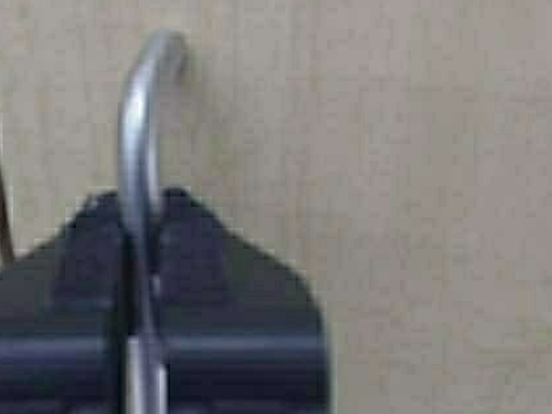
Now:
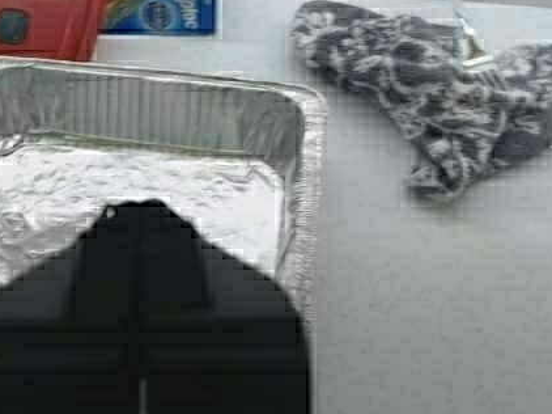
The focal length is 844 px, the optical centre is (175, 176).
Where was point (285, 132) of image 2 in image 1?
out of view
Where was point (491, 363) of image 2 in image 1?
out of view
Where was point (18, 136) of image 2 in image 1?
out of view
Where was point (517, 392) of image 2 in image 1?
out of view
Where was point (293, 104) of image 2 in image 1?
out of view
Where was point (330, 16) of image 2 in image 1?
out of view
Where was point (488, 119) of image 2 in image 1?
out of view
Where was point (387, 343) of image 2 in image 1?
out of view
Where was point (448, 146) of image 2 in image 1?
out of view
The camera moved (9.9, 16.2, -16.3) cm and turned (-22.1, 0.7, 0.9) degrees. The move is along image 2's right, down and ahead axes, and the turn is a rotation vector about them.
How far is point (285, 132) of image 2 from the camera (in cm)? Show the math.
Match in image 1: out of view, so can't triangulate
Depth by eye: about 57.5 cm
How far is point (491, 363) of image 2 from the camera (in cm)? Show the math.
Match in image 1: out of view, so can't triangulate
Depth by eye: about 49.3 cm
